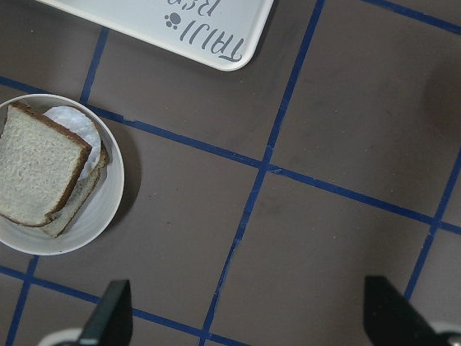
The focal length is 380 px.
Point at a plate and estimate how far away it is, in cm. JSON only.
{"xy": [96, 213], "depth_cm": 48.5}
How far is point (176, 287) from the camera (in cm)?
50.4
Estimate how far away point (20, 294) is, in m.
0.508
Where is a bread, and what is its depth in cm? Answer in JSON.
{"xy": [38, 158], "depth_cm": 45.1}
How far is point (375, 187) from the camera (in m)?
0.493
